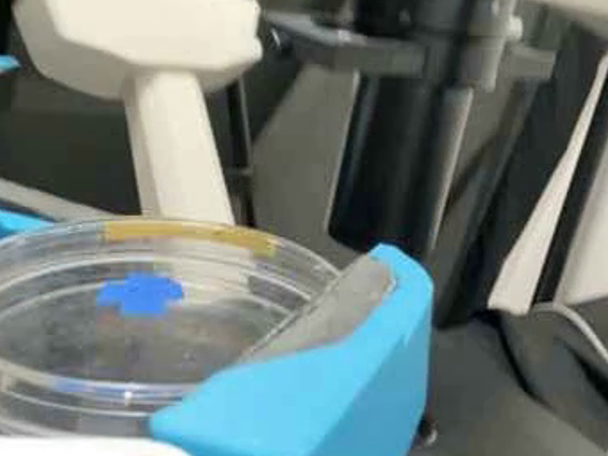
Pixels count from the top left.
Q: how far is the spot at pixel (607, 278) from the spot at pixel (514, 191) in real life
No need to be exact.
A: around 18 cm
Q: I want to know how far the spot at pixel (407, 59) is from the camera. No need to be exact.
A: around 26 cm
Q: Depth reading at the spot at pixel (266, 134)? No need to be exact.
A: around 104 cm
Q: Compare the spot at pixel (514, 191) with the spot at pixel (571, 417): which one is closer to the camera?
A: the spot at pixel (571, 417)
